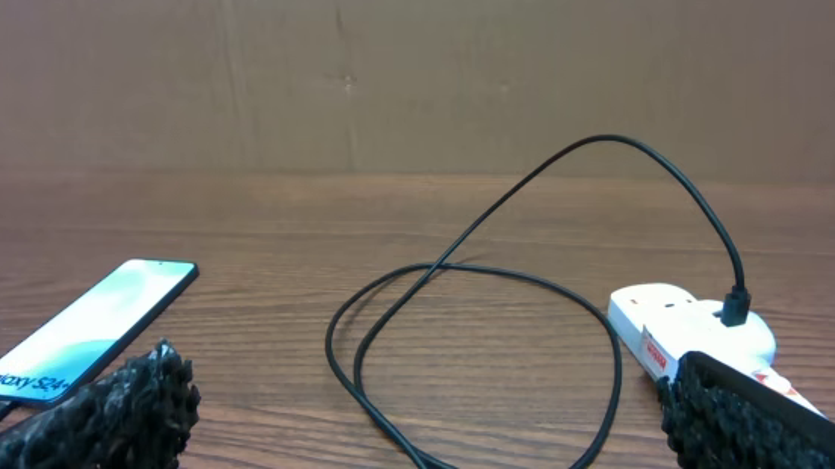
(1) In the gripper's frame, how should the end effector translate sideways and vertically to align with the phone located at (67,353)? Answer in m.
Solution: left: 0.265, down: 0.175
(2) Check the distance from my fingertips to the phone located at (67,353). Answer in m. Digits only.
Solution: 0.372
